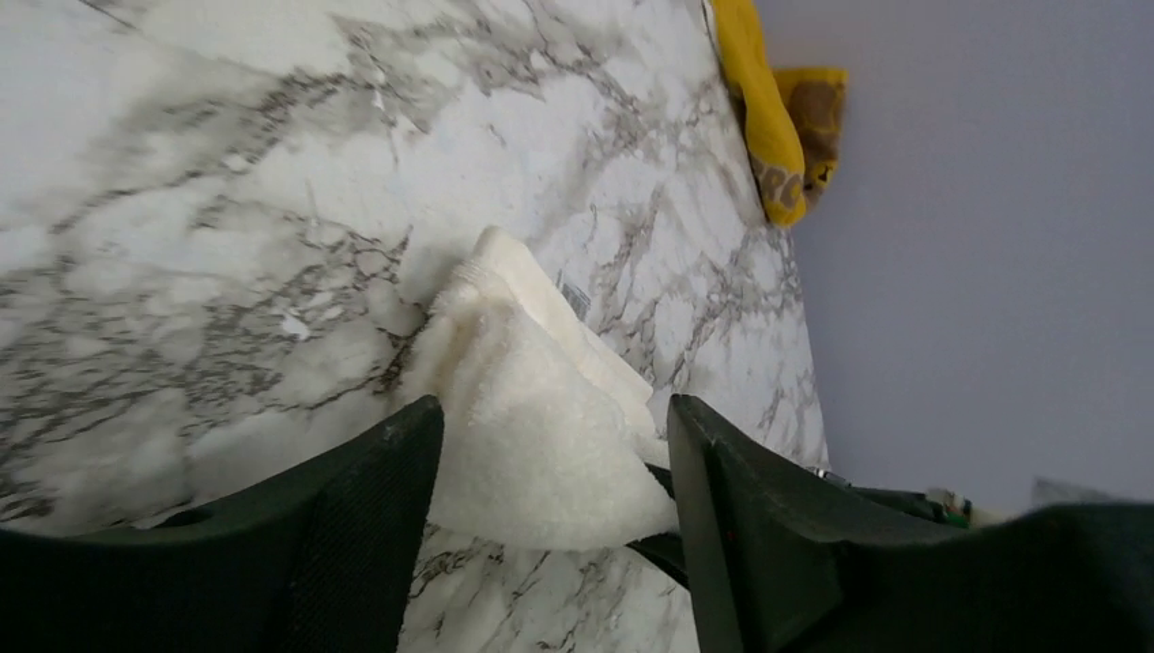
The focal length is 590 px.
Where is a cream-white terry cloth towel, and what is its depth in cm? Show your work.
Position in the image: (546, 486)
Edges: (490, 229), (562, 549)
Size in pixels = √((562 − 490)² + (549 − 229)²) = 328 px
True size ≈ 11.2 cm
Depth = focal length × true size / size in pixels = 590 × 11.2 / 328 = 20.1 cm
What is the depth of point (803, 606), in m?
0.064
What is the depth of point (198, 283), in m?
0.149
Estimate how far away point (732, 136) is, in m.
0.546
